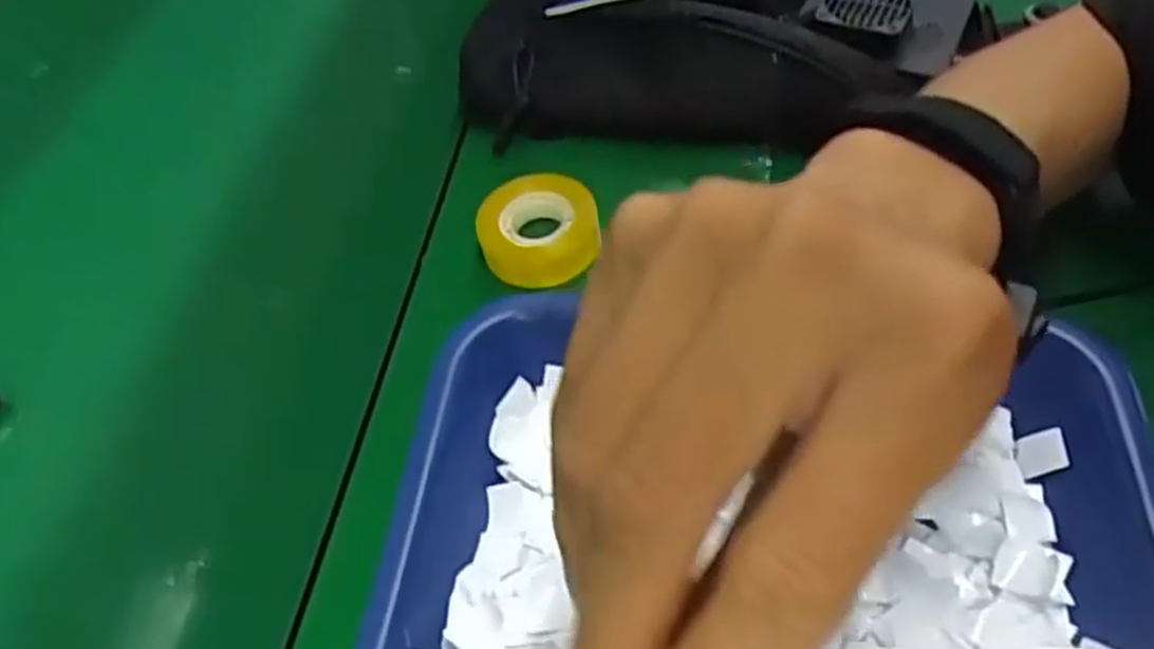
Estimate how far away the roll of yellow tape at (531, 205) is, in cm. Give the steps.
Endpoints: (475, 230), (600, 230)
Real size ≈ 6.1 cm
Apparent size = 600 − 475 = 125 px
Focal length ≈ 800 px
Depth = focal length × real size / apparent size = 800 × 6.1 / 125 = 39.0 cm
